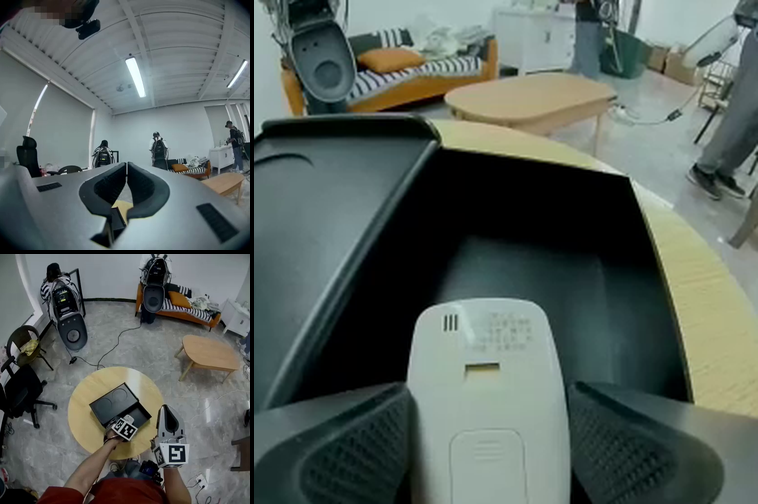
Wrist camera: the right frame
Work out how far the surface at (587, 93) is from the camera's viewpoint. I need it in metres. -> 1.39
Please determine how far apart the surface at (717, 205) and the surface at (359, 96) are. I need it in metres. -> 2.67
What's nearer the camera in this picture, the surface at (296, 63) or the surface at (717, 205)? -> surface at (296, 63)
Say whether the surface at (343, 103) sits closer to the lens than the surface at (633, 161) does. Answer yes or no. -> Yes.
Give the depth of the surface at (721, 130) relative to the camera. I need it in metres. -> 1.52
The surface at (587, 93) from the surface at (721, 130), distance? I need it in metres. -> 1.02
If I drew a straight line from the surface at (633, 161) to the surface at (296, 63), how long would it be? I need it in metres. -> 2.32
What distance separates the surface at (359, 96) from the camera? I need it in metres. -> 1.68
